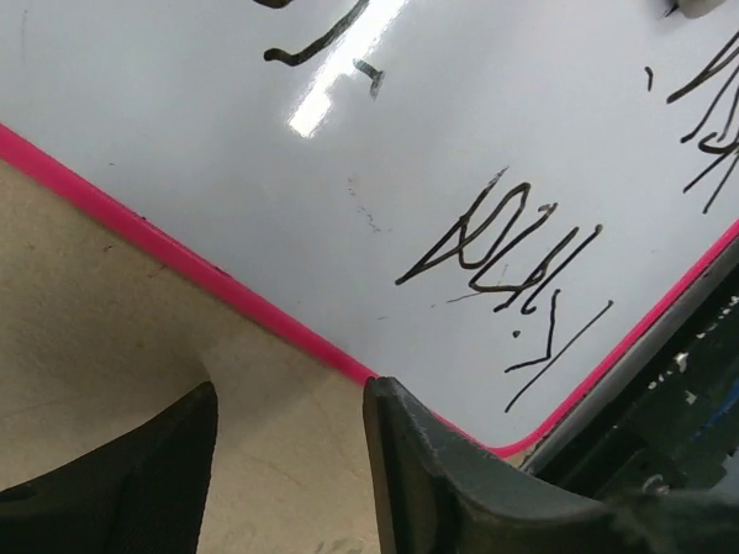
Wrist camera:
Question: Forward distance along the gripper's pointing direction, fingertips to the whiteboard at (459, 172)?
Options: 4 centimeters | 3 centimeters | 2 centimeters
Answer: 4 centimeters

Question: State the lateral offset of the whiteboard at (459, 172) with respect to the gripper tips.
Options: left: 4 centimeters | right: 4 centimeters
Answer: right: 4 centimeters

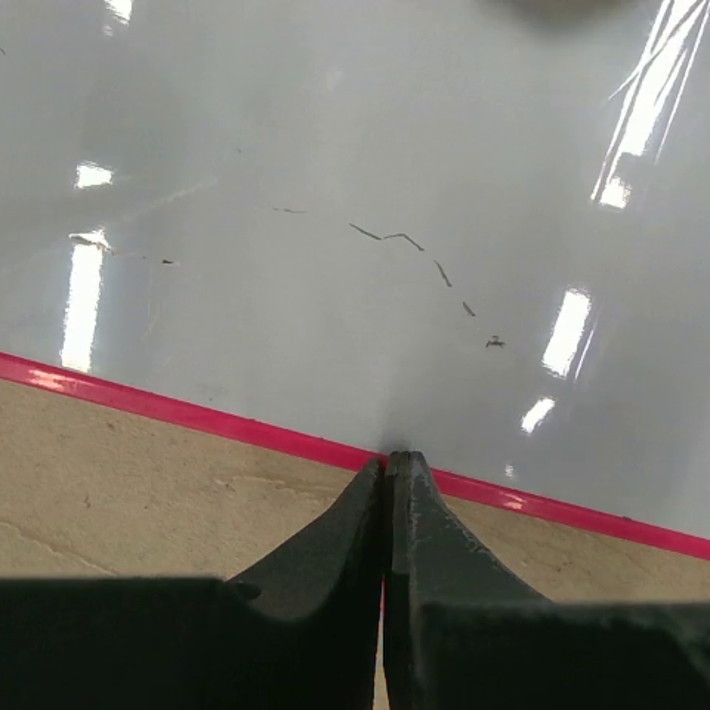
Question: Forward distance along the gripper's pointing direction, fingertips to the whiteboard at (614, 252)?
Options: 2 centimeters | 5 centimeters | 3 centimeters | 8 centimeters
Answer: 3 centimeters

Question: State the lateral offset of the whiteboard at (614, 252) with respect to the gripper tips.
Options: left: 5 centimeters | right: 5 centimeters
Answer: right: 5 centimeters

